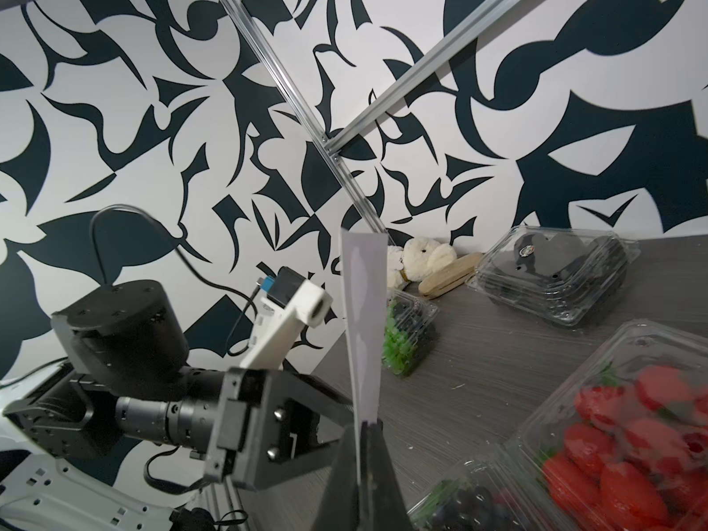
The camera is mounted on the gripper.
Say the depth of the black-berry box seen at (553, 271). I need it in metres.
0.415 m.
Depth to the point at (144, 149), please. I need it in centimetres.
67.7 cm.
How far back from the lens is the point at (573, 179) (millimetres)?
511 mm.
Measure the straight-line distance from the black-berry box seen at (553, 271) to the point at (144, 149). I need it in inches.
32.7 in.
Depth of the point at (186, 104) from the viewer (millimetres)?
721 mm.
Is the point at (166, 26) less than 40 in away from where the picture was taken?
Yep.
